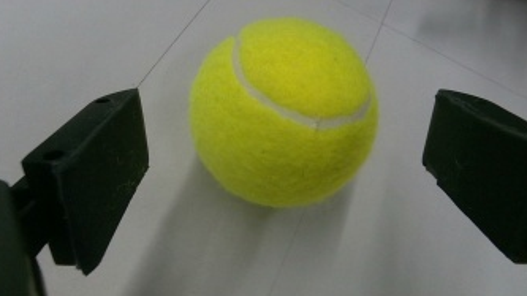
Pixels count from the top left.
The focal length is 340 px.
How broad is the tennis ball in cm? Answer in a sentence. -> I'd say 6 cm.
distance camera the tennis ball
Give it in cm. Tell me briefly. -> Around 10 cm.
